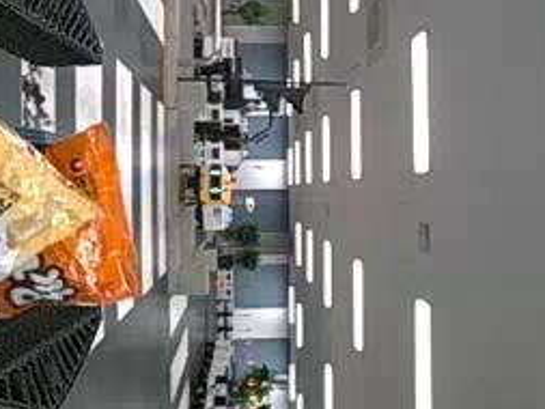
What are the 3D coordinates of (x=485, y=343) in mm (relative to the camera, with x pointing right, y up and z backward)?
(1430, -932, -3170)

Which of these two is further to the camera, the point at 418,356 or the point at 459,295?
the point at 418,356

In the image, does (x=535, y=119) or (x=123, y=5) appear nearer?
(x=535, y=119)

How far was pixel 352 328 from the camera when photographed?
22.468 feet

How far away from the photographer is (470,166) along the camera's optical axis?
10.931 ft

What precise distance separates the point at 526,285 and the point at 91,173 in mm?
2856

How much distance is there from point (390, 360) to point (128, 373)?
274.1 cm

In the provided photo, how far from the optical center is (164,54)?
6.14 meters

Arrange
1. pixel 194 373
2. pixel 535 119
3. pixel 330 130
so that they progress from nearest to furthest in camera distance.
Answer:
pixel 535 119
pixel 330 130
pixel 194 373

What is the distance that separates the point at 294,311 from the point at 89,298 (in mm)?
13153

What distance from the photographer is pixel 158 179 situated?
5734 millimetres

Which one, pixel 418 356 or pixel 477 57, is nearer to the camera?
pixel 477 57

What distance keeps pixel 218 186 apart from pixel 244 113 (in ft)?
13.99

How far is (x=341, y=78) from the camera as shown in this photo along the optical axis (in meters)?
7.35

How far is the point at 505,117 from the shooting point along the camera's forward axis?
2.87 m

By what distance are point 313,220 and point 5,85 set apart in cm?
844.5

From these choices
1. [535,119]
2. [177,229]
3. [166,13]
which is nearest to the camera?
[535,119]

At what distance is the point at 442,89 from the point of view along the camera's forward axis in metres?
3.76

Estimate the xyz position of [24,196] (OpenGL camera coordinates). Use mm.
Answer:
(-162, 5, -302)

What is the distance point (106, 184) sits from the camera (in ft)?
1.37

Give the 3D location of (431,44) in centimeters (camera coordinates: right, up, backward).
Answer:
(135.9, 137.4, -393.0)

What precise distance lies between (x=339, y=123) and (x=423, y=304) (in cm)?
399.7

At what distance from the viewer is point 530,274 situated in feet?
8.72
